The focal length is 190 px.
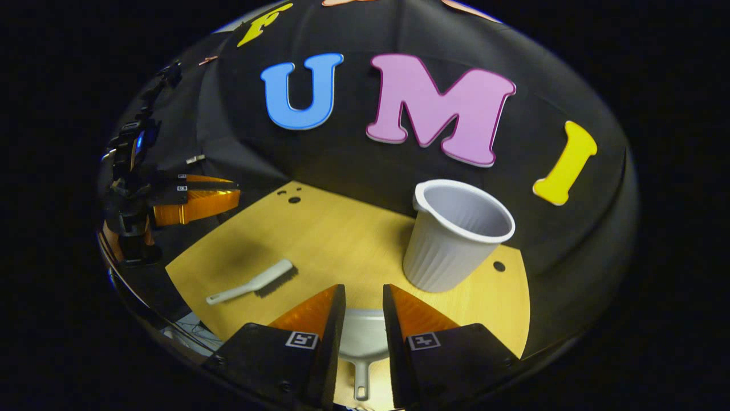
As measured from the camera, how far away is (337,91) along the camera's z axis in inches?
15.30

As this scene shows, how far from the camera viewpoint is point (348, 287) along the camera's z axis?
0.383 meters

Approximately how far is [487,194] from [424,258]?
25.6 centimetres

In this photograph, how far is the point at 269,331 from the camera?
0.212 ft

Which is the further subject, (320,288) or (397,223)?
(397,223)

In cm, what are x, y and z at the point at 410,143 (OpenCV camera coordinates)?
(11.7, -19.7, 44.0)

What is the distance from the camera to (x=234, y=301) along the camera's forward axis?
0.293 m

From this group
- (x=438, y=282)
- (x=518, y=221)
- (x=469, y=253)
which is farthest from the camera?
(x=518, y=221)

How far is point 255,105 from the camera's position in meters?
0.491

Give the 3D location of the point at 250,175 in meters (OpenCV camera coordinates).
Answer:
(-0.585, -0.198, 0.778)

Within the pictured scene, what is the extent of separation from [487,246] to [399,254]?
27.2cm

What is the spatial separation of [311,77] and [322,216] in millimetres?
507

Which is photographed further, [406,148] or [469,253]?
[406,148]

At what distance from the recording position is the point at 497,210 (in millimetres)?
356

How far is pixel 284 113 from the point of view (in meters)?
0.475

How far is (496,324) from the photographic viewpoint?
267 millimetres

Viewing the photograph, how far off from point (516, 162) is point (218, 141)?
1.152 meters

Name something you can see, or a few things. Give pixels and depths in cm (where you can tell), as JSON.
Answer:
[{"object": "tabletop", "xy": [341, 240], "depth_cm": 52.1}, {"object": "white ribbed bin", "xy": [453, 237], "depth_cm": 26.3}, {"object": "dustpan", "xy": [360, 342]}, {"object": "broom", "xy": [256, 283], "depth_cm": 29.9}]
